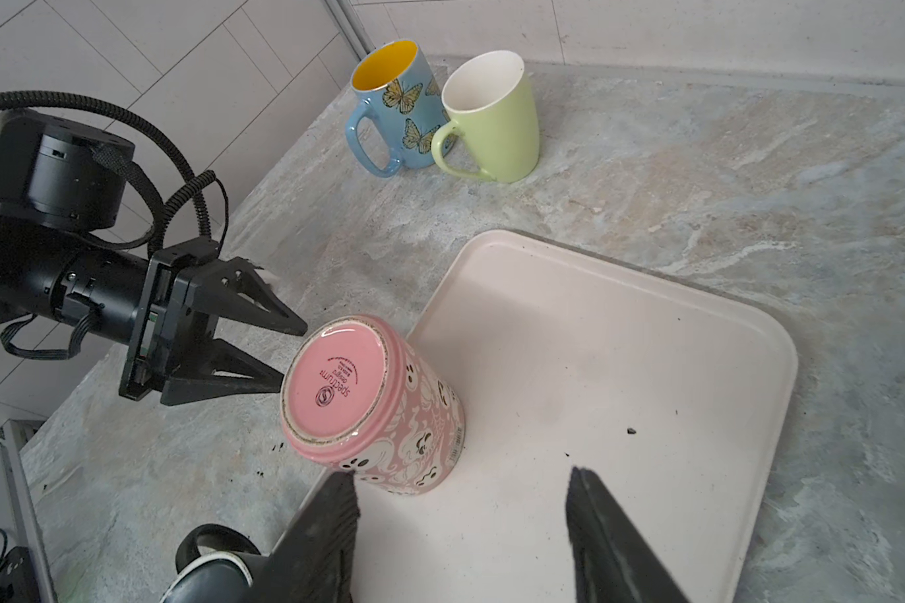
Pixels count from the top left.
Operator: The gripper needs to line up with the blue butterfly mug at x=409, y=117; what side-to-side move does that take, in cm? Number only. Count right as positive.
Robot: -5
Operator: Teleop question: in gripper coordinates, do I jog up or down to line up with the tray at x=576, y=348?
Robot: down
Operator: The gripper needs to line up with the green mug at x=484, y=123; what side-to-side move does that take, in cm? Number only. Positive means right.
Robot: +3
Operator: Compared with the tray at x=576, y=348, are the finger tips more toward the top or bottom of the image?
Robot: bottom
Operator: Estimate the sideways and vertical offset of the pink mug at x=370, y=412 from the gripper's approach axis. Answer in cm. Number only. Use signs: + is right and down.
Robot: [-5, +10]
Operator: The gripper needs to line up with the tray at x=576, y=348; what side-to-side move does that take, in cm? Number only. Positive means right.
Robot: +9
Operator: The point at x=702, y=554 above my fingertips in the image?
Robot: no
